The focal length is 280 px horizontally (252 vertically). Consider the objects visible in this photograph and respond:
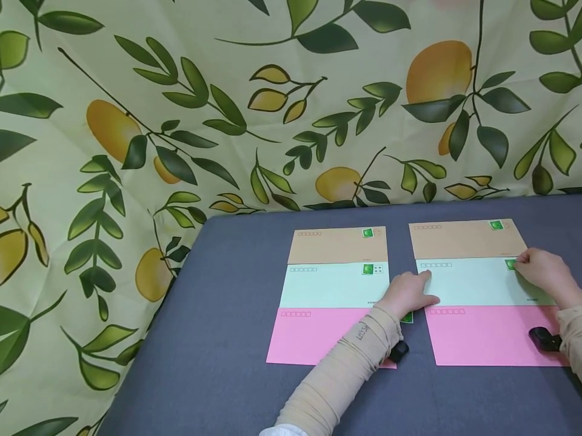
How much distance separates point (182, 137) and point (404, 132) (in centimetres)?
45.7

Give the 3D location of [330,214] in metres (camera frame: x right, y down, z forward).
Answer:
(0.104, -0.011, 0.726)

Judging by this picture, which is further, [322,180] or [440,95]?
[322,180]

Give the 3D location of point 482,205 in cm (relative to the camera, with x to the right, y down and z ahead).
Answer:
(45.3, -3.2, 61.5)

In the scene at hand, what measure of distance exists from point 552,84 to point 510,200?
291 mm

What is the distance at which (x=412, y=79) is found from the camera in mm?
436

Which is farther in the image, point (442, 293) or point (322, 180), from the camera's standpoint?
point (322, 180)

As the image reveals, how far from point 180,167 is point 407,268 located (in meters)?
0.570

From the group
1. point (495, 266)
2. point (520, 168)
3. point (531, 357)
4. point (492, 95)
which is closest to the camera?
point (531, 357)

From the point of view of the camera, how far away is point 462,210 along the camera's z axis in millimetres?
617

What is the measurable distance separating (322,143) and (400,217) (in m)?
0.275

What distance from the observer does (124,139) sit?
564 millimetres

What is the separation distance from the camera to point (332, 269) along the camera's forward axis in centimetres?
59.8

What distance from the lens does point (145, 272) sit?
578 mm

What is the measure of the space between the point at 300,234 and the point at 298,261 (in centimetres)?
8.2

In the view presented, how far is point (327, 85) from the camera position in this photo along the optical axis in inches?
18.23

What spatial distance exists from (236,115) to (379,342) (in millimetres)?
503

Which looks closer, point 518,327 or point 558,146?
point 518,327

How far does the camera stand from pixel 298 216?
2.458 feet

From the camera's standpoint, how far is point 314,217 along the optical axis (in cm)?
72.9

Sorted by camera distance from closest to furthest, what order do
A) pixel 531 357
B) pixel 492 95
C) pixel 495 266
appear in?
pixel 531 357, pixel 492 95, pixel 495 266

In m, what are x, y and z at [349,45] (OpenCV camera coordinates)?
(0.087, -0.282, 0.408)

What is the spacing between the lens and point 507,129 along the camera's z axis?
491mm
